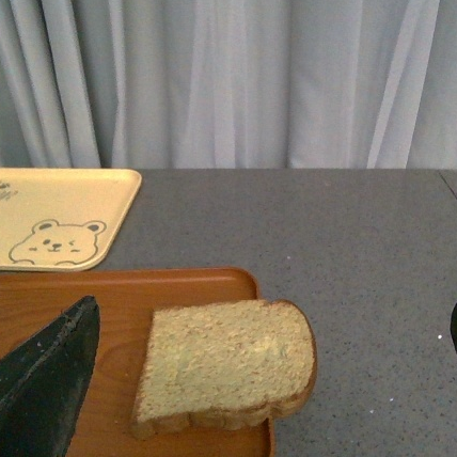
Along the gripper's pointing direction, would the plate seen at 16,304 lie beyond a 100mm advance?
yes
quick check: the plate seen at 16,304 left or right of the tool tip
left
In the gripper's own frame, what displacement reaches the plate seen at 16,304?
239mm left; 228mm down; 253mm forward
